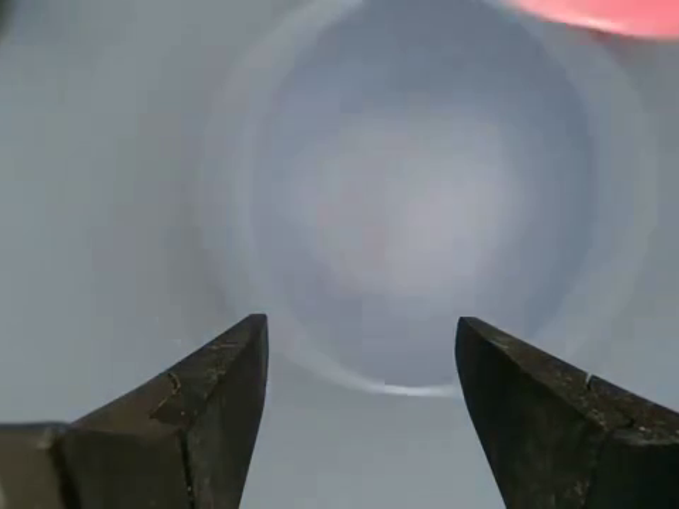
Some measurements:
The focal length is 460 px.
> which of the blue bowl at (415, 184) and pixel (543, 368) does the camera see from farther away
the blue bowl at (415, 184)
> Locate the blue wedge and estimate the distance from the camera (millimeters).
I can't answer that: there isn't a blue wedge in the photo.
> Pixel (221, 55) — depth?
211 millimeters
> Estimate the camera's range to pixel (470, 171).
217 millimeters
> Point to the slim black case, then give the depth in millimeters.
I can't see the slim black case here.
